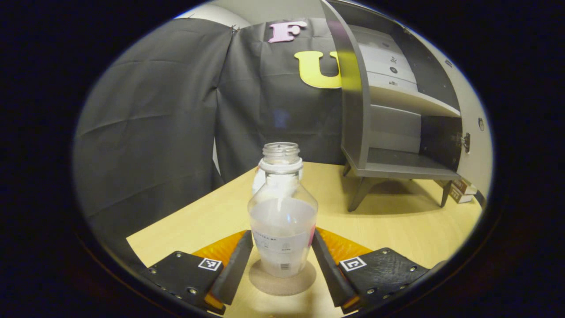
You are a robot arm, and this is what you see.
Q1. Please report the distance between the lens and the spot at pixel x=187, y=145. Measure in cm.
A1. 62.6 centimetres.

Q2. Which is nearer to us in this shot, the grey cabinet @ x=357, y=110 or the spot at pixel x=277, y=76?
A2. It looks like the grey cabinet @ x=357, y=110 is nearer.

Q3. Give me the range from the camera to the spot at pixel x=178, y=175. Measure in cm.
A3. Maybe 58.6 centimetres.

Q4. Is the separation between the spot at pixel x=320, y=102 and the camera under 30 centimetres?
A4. No

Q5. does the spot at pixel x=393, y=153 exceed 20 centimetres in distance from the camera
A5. Yes

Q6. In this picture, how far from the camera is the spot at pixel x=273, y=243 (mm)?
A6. Roughly 101 millimetres.

